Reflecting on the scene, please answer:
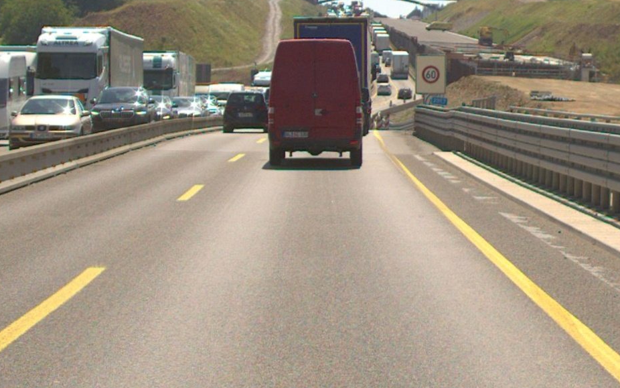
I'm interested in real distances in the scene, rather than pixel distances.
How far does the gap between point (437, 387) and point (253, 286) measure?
6.18m

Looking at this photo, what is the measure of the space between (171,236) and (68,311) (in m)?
8.35

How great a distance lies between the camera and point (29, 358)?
13.5 m

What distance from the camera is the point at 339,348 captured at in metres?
14.1

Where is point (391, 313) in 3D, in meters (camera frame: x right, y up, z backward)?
(0.58, -0.85, -16.37)

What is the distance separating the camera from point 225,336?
14.8 meters

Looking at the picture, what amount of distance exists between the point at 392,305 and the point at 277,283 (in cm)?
218

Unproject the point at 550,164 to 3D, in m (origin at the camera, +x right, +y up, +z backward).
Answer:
(4.12, 0.50, -39.15)

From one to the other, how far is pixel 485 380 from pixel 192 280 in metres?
6.76

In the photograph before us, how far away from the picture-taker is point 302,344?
1435cm

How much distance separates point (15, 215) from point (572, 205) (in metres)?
7.46

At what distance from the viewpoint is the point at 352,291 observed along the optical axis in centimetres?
1820

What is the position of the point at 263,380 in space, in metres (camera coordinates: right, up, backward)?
(-0.25, -1.00, -12.48)

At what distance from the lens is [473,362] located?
43.9ft

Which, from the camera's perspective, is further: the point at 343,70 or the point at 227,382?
the point at 343,70

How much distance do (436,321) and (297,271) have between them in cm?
434

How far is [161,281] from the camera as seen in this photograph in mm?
18886

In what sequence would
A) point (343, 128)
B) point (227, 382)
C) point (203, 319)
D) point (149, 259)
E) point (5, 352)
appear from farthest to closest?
point (343, 128), point (149, 259), point (203, 319), point (5, 352), point (227, 382)

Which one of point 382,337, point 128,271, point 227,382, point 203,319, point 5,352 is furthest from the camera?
point 128,271

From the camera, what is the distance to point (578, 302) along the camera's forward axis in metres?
17.3

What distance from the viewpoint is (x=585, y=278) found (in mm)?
19640

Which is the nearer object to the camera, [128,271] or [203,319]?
[203,319]

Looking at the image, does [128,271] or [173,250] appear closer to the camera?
[128,271]
